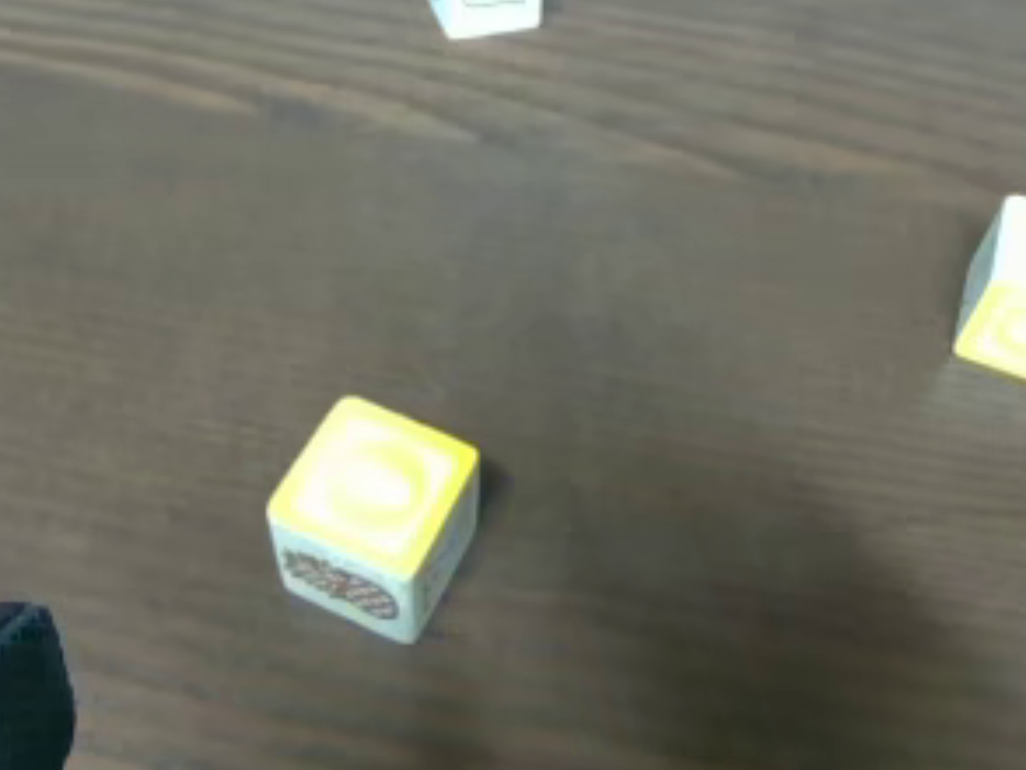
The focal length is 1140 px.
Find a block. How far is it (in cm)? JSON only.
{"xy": [372, 509], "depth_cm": 20.5}
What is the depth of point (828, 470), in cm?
25.6
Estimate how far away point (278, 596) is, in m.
0.225
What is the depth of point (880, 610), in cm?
23.5
